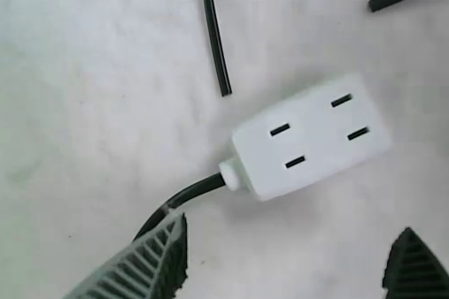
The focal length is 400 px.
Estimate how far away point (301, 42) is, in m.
0.148
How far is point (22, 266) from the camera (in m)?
0.164
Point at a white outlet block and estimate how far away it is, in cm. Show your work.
Location: (309, 135)
Endpoints: (222, 175), (377, 106)
Span in pixels = sqrt((377 - 222)**2 + (175 - 106)**2) = 170 px
Real span ~ 5.5 cm
Distance from the camera = focal length * real span / span in pixels = 400 * 5.5 / 170 = 12.9 cm
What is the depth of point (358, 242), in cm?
14.2
